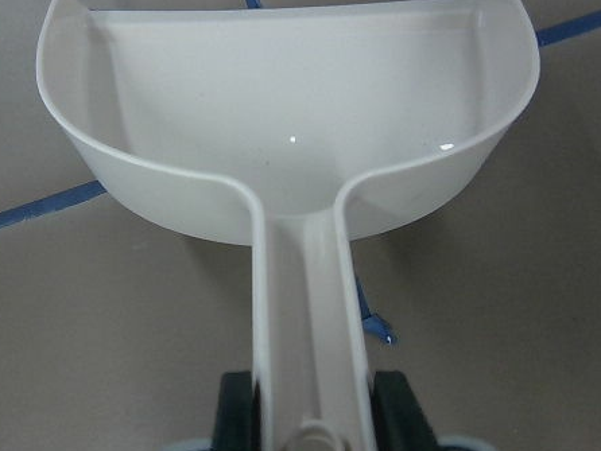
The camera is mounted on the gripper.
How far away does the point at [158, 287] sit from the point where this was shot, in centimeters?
33.4 cm
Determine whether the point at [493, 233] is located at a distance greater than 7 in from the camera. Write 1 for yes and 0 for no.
1
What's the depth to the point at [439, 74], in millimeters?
277 mm
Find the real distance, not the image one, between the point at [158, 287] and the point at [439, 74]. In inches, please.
7.1 in
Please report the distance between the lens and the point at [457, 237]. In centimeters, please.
33.1 cm
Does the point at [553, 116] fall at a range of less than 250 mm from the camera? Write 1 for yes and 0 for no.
0
